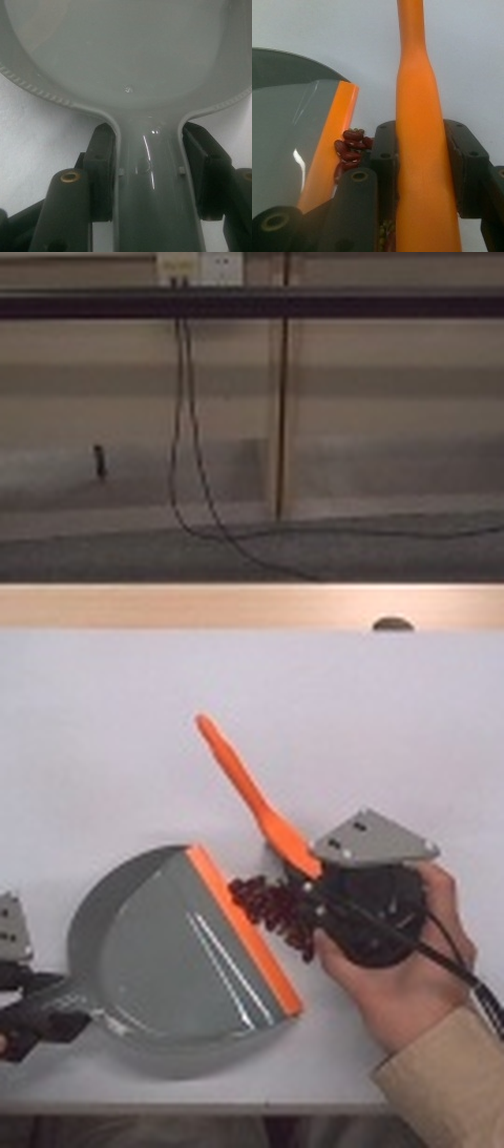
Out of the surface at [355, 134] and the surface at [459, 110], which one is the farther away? The surface at [459, 110].
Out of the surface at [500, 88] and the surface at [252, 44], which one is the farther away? The surface at [252, 44].
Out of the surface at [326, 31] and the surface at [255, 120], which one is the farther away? The surface at [326, 31].
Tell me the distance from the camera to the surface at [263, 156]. Around 16.6 cm.
